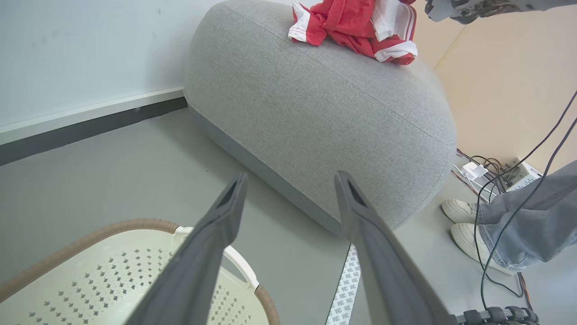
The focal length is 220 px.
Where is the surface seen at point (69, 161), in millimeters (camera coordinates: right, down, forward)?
(-402, -20, 383)

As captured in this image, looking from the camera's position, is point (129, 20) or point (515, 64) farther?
point (515, 64)

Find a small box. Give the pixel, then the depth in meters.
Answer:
(513, 171), 1.078 meters

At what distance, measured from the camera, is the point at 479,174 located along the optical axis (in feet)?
3.46

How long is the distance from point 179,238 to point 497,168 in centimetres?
154.9

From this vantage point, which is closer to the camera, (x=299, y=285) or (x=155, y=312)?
(x=155, y=312)

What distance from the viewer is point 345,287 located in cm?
43.9

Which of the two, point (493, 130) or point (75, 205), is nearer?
point (75, 205)

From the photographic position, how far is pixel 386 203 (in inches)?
14.61

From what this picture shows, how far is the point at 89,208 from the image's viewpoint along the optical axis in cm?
34.6

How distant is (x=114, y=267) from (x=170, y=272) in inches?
10.97

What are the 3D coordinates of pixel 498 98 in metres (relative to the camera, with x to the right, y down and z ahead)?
(1.035, -0.365, 1.033)

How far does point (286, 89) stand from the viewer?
1.244 feet

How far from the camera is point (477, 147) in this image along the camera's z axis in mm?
1163

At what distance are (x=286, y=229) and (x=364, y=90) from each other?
12.53 inches

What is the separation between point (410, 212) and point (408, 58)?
0.939 feet

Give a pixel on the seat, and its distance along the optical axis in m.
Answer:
(324, 113), 0.365 m

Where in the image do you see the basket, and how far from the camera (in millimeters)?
(135, 224), 239 millimeters

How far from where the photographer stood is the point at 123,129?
0.49 meters

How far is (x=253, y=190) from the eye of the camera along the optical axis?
527 millimetres
